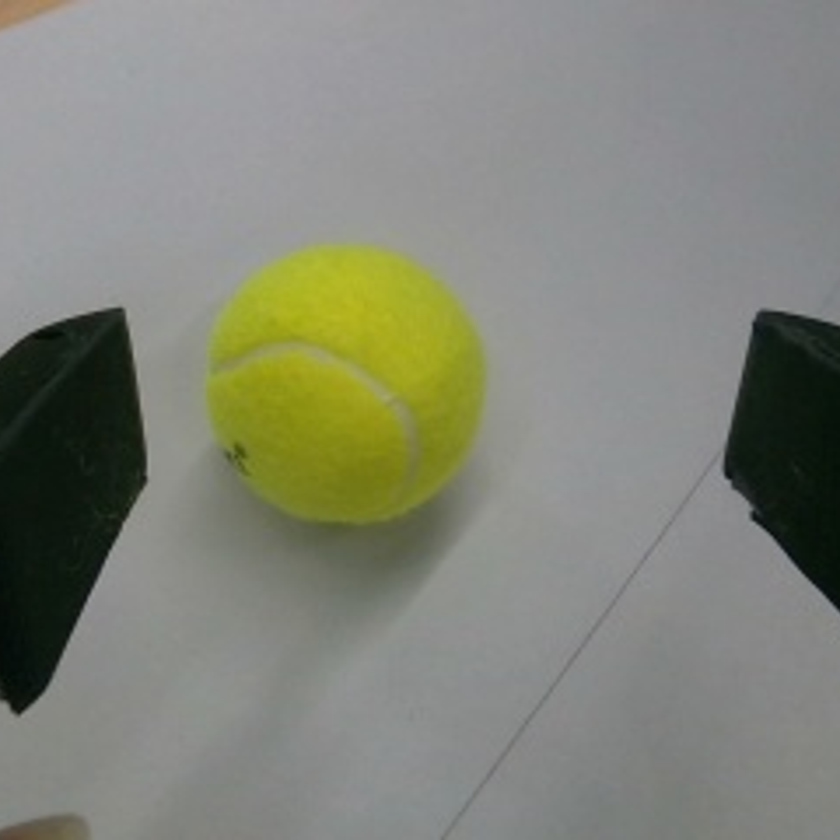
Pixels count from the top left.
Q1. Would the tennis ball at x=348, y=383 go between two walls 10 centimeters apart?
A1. yes

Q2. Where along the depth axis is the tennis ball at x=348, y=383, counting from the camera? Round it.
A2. approx. 15 centimeters

